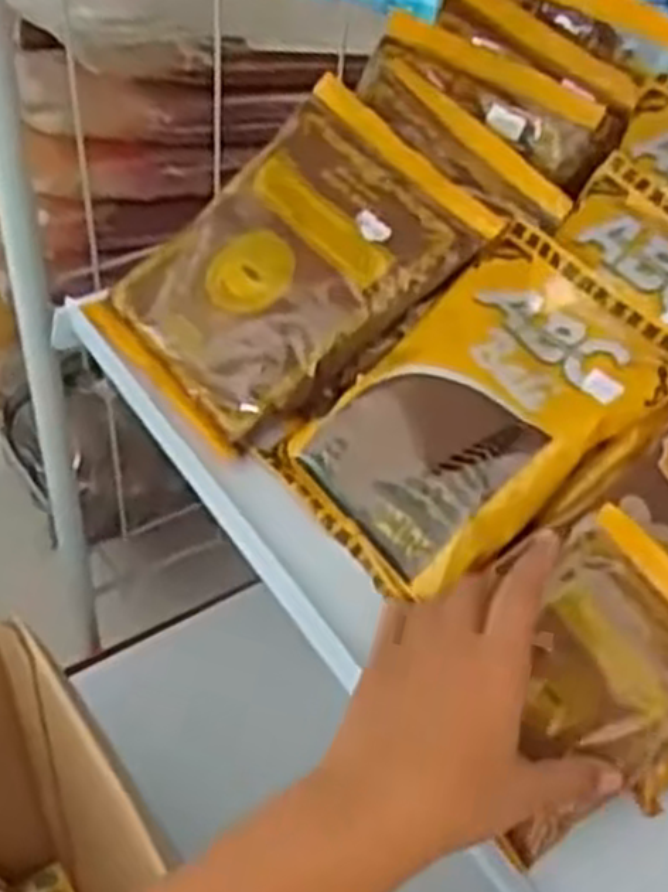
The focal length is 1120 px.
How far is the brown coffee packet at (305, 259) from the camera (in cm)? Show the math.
Edges: (418, 152), (182, 391)
Real size ~ 17.7 cm
Size in pixels = sqrt((418 - 182)**2 + (391 - 152)**2) = 336 px
Depth = focal length * real size / size in pixels = 1120 * 17.7 / 336 = 59.0 cm
